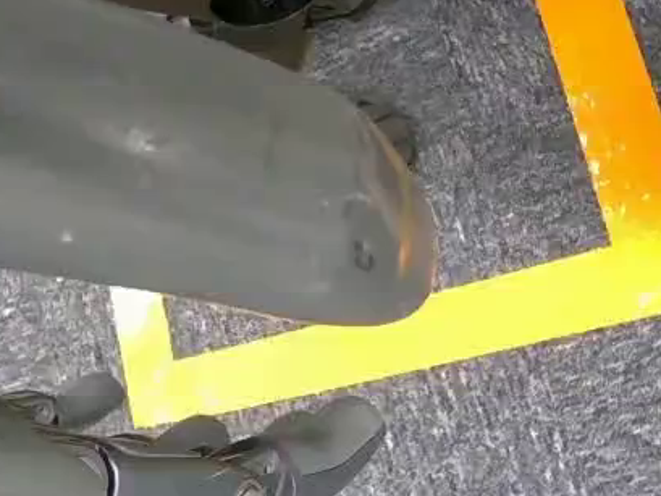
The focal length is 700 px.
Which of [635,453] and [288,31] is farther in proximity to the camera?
[635,453]

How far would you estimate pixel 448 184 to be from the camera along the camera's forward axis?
621 millimetres

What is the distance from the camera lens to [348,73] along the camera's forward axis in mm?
660

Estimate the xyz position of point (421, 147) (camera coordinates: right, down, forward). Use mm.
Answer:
(75, -87, 632)

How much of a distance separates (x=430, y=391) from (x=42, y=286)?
422 mm

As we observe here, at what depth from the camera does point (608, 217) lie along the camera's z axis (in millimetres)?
584

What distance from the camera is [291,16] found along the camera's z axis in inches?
12.40

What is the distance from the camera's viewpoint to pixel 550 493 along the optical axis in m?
0.57

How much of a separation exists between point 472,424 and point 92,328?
37.8cm

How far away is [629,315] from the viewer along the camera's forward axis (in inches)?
22.46

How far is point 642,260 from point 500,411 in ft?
0.51

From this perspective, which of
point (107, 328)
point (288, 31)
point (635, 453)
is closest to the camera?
point (288, 31)

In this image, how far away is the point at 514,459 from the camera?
576mm

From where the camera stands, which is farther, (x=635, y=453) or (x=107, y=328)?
(x=107, y=328)

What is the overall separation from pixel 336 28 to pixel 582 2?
0.20 m

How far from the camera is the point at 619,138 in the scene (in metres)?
0.59

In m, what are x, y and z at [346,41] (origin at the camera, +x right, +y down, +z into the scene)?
(0.012, -0.193, 0.665)

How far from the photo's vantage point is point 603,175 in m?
0.59

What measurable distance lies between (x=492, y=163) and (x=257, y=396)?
0.29m

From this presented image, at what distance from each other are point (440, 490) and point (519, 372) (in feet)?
0.37

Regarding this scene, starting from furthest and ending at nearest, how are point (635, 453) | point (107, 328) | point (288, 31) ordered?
1. point (107, 328)
2. point (635, 453)
3. point (288, 31)

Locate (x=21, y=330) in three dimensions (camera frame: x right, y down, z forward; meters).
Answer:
(-0.339, 0.091, 0.725)

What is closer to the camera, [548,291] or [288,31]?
[288,31]
